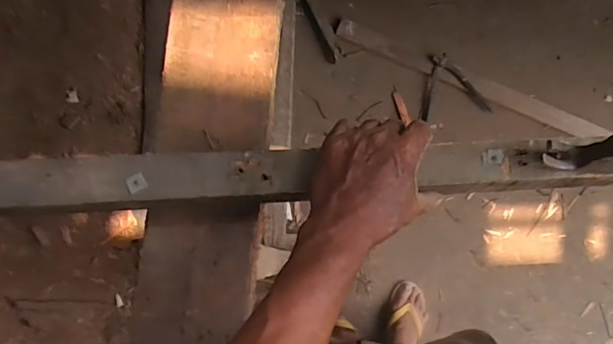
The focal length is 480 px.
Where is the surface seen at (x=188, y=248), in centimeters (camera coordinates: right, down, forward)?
(-11.5, 7.8, 49.8)

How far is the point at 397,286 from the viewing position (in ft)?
3.87

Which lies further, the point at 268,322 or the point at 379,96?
the point at 379,96

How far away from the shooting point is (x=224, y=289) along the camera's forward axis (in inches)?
19.17

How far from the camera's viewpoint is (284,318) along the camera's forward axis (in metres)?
0.33

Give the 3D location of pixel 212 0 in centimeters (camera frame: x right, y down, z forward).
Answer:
(-9.2, -17.5, 52.3)

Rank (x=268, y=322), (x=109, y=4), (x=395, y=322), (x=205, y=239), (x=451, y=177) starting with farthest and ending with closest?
1. (x=109, y=4)
2. (x=395, y=322)
3. (x=205, y=239)
4. (x=451, y=177)
5. (x=268, y=322)

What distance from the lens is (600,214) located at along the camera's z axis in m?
1.16

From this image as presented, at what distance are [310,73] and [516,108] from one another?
1.758ft

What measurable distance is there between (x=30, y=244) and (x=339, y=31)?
2.941 ft

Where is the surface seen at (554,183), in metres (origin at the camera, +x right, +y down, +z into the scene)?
(0.240, 0.011, 0.432)

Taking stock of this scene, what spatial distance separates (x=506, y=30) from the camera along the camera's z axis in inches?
47.11

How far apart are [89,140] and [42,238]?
25.4cm

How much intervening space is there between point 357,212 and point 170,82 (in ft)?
0.82

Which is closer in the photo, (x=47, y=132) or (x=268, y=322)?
(x=268, y=322)

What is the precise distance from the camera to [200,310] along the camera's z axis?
48.5 cm

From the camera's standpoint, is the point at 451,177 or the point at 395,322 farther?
the point at 395,322

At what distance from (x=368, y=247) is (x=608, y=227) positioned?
42.92 inches

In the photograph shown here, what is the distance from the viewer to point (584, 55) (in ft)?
3.99

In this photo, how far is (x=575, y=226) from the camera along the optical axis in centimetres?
118.2

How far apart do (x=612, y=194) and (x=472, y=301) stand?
1.533 feet

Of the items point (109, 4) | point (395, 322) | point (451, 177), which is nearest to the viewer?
point (451, 177)

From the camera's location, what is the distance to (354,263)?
36.6 cm
